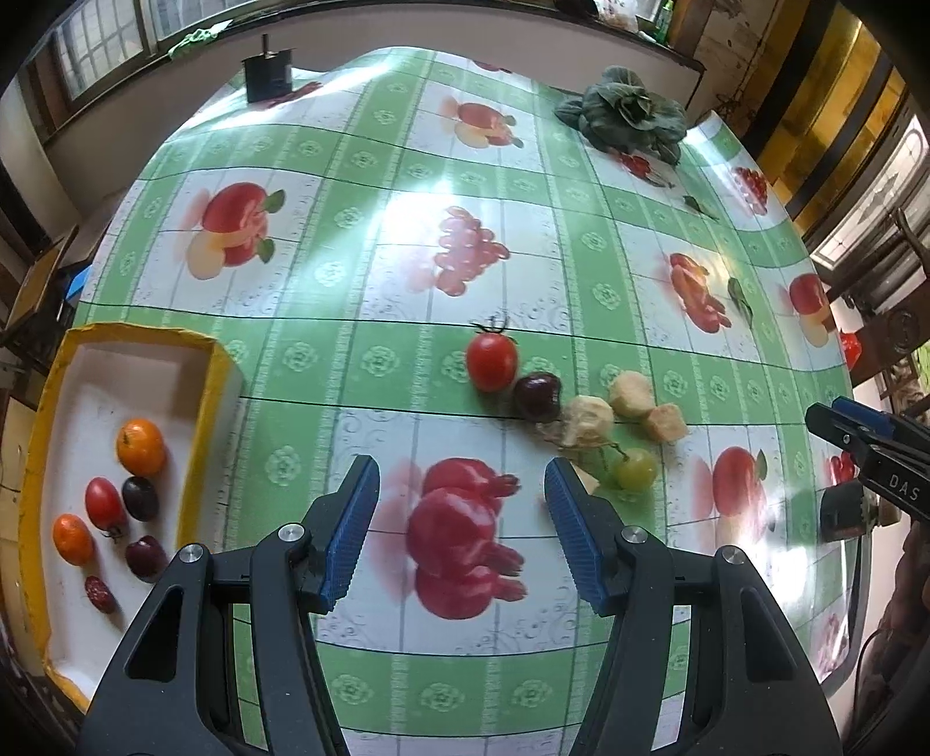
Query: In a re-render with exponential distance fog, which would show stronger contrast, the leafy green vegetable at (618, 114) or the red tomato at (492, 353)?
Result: the red tomato
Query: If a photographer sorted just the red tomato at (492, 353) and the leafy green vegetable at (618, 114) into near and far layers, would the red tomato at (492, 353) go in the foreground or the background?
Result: the foreground
